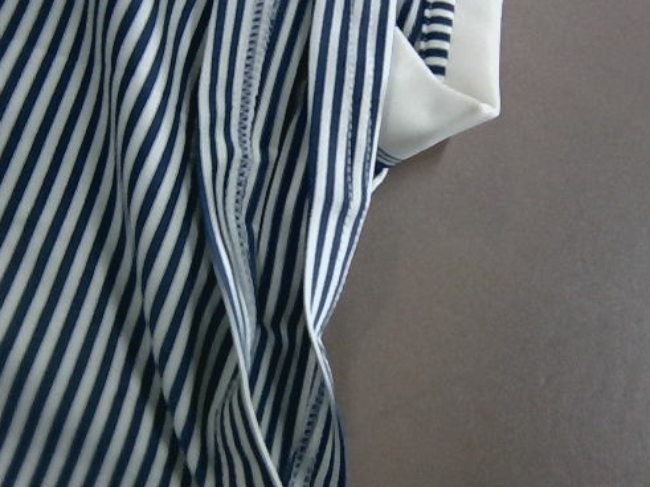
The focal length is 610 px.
### What distance separates the spot at (313, 451) from the camera?
about 0.185m

### What distance separates the spot at (273, 126) from the camera?
about 0.197m

### What distance separates the spot at (74, 479) from the camera?
about 0.169m

### What distance separates the spot at (510, 297) from the camera?
about 0.225m

### What distance separates the spot at (494, 21) from the camera?
about 0.226m

### What distance separates the spot at (514, 185) from the camera?
about 0.233m

